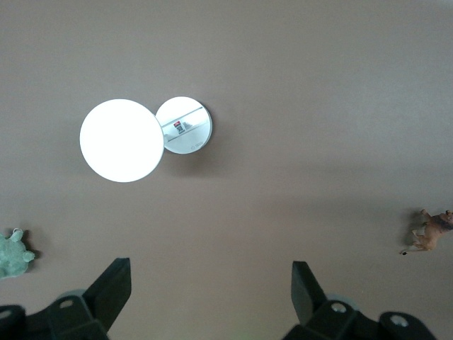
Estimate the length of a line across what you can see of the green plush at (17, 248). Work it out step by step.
Real size ≈ 11.3 cm
Edges: (17, 229), (17, 275)
Apparent size = 275 - 229 = 46 px
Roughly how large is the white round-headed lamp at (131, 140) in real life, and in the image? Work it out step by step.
Real size ≈ 11.5 cm
Edges: (80, 140), (163, 140)
Apparent size = 163 - 80 = 83 px
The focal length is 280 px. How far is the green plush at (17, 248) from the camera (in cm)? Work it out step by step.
Depth = focal length · real size / apparent size = 280 · 11.3 / 46 = 68.8 cm
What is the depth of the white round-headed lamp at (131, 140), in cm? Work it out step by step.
Depth = focal length · real size / apparent size = 280 · 11.5 / 83 = 38.8 cm
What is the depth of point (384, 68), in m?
0.560
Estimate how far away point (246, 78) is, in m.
0.578
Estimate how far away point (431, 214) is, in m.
0.602
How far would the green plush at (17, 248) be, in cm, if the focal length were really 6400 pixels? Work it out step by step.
Depth = focal length · real size / apparent size = 6400 · 11.3 / 46 = 1572.2 cm
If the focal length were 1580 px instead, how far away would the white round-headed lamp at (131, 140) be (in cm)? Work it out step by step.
Depth = focal length · real size / apparent size = 1580 · 11.5 / 83 = 218.9 cm
